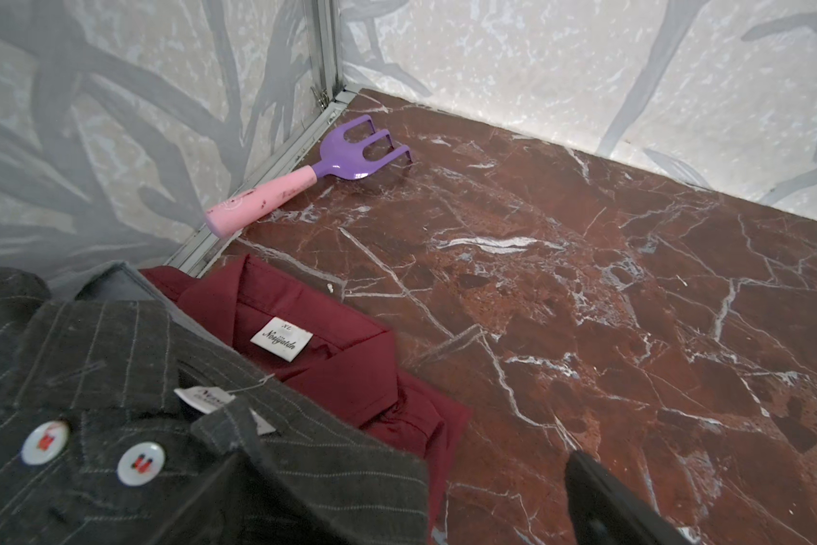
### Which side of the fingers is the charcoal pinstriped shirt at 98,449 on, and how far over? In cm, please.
From here, 9.6 cm to the left.

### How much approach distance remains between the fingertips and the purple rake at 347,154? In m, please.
Roughly 0.288 m ahead of the tips.

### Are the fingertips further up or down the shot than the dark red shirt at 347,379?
The fingertips are further down in the shot.

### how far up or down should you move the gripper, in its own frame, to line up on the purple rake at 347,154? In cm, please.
The gripper's vertical error to the purple rake at 347,154, expressed in its own frame, is 5.3 cm up.

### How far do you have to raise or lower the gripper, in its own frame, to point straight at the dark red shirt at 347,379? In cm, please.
The up/down offset of the dark red shirt at 347,379 from the tool axis, in the gripper's frame, is 5.1 cm down.

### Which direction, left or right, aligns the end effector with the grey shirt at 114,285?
Left.

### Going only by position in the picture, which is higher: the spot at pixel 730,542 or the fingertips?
In the picture, the fingertips appear higher than the spot at pixel 730,542.

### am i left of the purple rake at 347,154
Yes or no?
No.

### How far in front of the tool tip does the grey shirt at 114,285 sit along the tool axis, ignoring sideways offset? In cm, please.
Still 10.6 cm.

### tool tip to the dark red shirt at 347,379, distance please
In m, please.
Around 0.114 m to the dark red shirt at 347,379.

